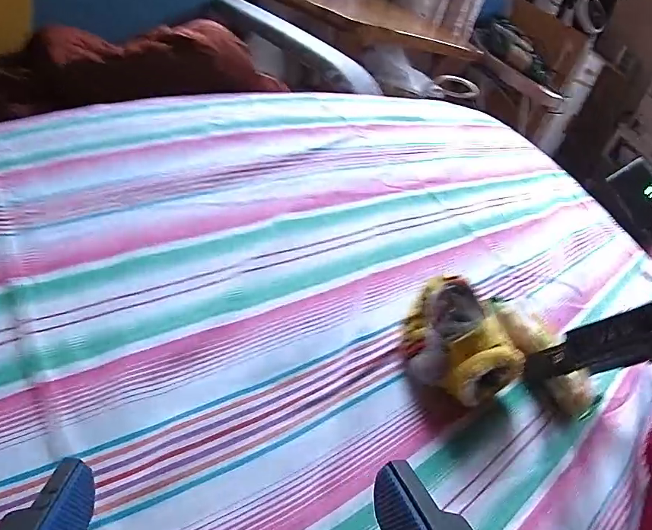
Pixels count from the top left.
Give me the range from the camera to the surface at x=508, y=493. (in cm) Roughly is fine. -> 22
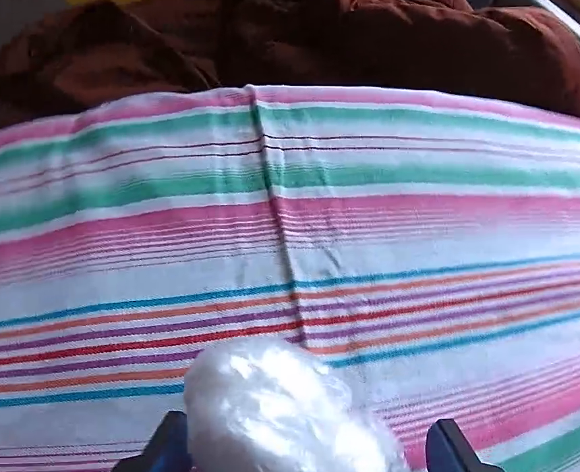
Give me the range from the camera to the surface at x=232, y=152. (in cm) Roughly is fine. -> 18
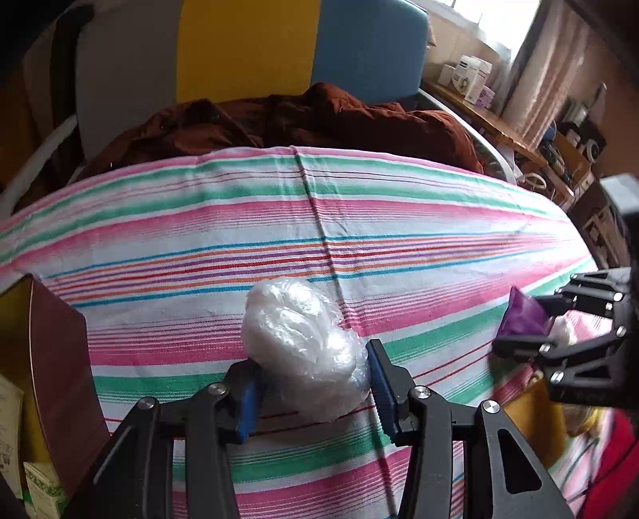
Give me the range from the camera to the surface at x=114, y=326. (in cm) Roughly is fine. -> 11
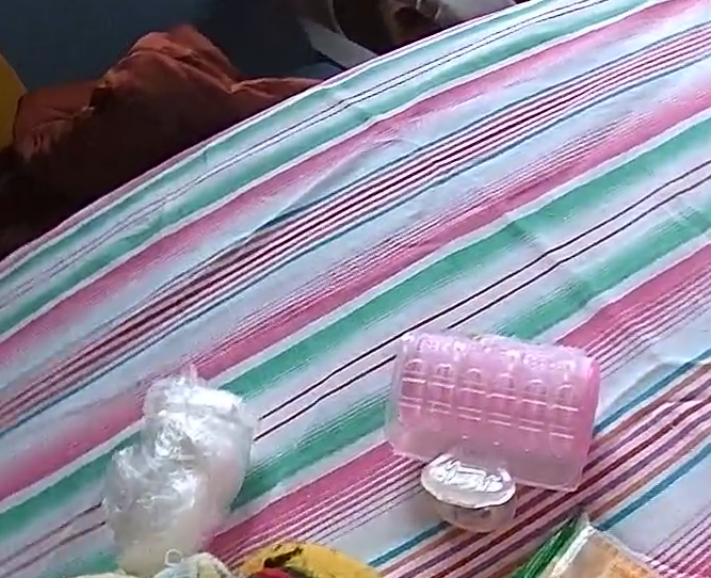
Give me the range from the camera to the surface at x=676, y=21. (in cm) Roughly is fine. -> 40
